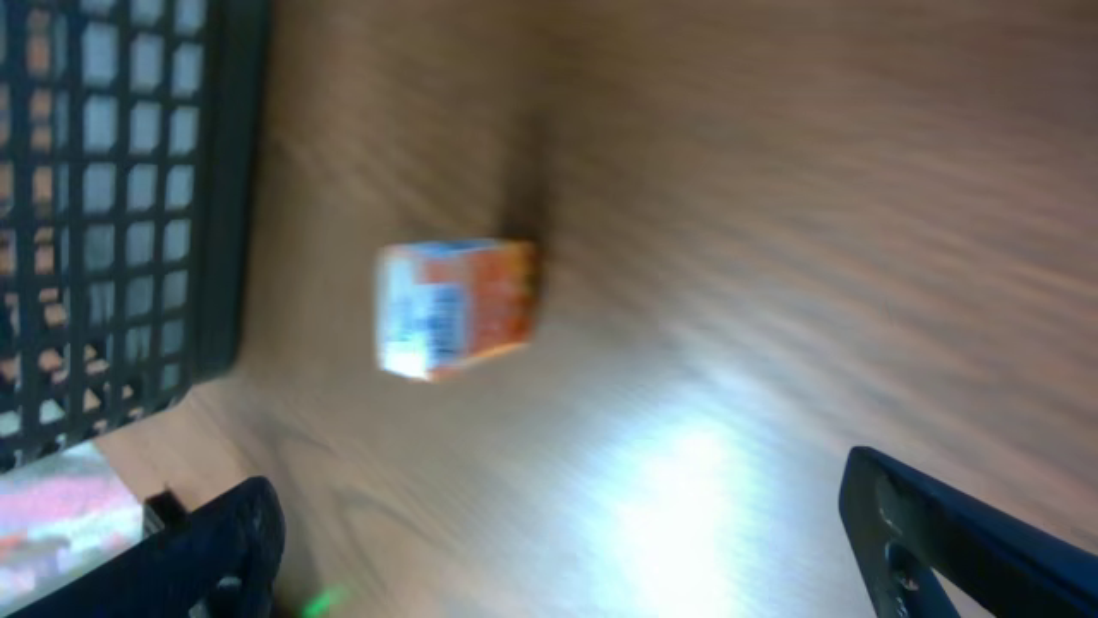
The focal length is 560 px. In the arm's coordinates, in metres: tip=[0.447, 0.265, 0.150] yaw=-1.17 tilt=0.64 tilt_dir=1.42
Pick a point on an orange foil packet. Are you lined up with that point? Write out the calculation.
Orange foil packet: pixel (455, 285)
Where the gripper would land, going straight down: (750, 358)
Offset right in the image ≈ -0.106 m
Offset up in the image ≈ 0.029 m
Image right, in the arm's axes = (cos(yaw), sin(yaw)) = (cos(-1.17), sin(-1.17)) = (0.390, -0.921)
Image up, in the arm's axes = (-sin(yaw), cos(yaw)) = (0.921, 0.390)
Move = offset right × image right + offset up × image up = -0.106 × (0.390, -0.921) + 0.029 × (0.921, 0.390) = (-0.015, 0.109) m
Goal = tip + move = (0.447, 0.265) + (-0.015, 0.109) = (0.432, 0.374) m
Length of the move = √((-0.015)² + 0.109²) = 0.110 m
Lined up (within 0.02 m)? 0.110 ≥ 0.02, so no
